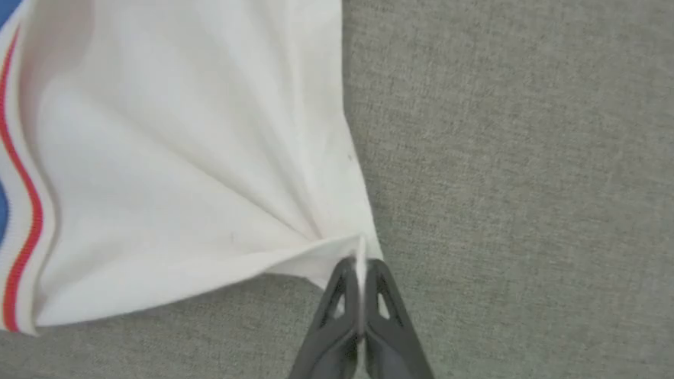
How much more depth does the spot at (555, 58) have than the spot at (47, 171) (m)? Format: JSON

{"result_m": 0.023}

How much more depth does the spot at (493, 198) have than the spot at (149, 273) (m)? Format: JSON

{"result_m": 0.021}

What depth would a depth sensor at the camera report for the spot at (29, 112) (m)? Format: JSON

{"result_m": 0.125}

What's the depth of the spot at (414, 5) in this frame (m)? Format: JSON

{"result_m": 0.145}

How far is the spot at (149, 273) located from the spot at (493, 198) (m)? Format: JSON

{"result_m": 0.127}

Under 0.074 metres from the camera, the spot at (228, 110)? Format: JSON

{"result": false}

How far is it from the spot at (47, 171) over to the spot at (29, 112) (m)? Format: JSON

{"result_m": 0.019}

